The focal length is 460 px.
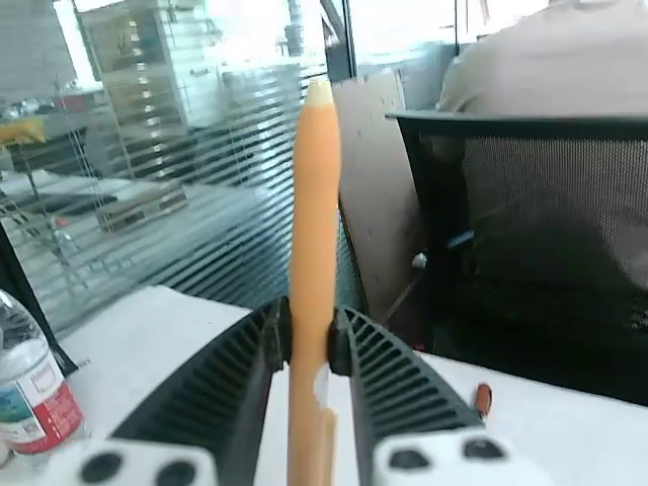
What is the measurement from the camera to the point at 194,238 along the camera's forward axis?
85.4 cm

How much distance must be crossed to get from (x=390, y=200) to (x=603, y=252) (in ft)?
1.925

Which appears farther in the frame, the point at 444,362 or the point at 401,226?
the point at 401,226

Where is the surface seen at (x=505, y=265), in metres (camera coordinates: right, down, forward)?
(0.284, 0.037, 0.755)

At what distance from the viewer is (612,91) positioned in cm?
61.6

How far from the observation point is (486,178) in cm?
68.1

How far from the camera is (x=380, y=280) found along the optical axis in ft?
3.987

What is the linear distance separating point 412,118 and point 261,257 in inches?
18.41

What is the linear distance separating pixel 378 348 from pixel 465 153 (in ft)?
2.008

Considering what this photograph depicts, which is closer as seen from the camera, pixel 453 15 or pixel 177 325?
pixel 177 325

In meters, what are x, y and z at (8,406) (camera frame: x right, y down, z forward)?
(-0.277, 0.139, 0.387)

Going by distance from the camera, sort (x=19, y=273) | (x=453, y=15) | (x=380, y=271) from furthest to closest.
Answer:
(x=453, y=15) > (x=380, y=271) > (x=19, y=273)

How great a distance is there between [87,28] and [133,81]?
9.4cm

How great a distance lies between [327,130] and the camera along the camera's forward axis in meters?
0.117

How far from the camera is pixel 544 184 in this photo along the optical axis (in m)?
0.636

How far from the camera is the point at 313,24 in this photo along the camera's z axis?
105.3cm

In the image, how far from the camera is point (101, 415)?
19.88 inches
